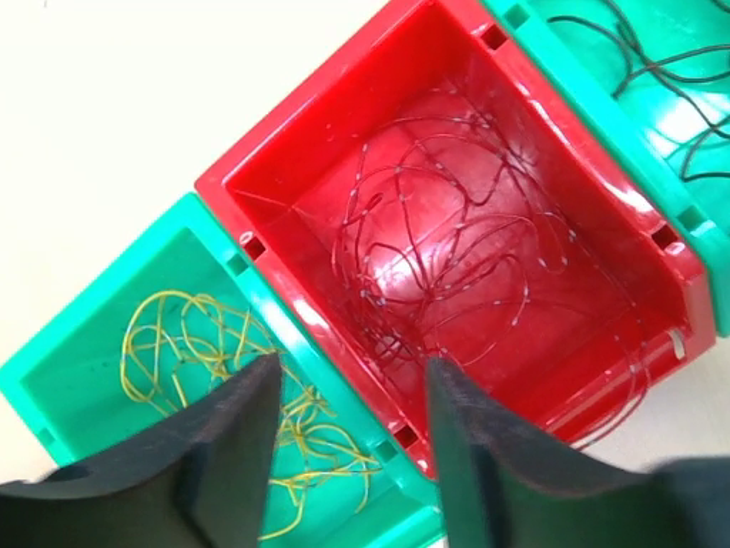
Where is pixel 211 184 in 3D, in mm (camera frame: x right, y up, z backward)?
(-57, 33, -212)

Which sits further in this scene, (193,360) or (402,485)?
(193,360)

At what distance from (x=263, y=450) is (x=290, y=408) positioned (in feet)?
0.542

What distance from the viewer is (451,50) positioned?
0.225m

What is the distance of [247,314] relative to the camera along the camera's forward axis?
28.3 cm

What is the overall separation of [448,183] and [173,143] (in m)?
0.148

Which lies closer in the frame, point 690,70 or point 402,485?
point 402,485

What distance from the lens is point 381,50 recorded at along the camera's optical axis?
0.676 ft

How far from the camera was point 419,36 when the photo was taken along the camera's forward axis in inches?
8.37

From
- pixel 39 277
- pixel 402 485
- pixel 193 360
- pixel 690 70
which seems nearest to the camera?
pixel 402 485

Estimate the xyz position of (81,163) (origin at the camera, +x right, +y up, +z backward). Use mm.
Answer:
(-156, 61, -311)

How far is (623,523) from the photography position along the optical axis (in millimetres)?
39

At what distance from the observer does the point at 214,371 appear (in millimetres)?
292

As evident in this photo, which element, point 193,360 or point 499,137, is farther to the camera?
point 193,360

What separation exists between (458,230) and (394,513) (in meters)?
0.134

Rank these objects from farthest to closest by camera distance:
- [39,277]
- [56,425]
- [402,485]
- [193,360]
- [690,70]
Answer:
[39,277], [193,360], [690,70], [56,425], [402,485]

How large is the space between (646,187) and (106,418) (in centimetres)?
24.7

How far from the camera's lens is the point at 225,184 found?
0.211 m

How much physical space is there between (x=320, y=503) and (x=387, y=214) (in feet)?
0.495

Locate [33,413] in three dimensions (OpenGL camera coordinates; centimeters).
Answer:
(-13.6, -5.7, -22.6)

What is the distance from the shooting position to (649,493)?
36 millimetres

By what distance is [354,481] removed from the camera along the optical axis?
0.278 meters

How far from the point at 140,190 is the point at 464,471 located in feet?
0.876
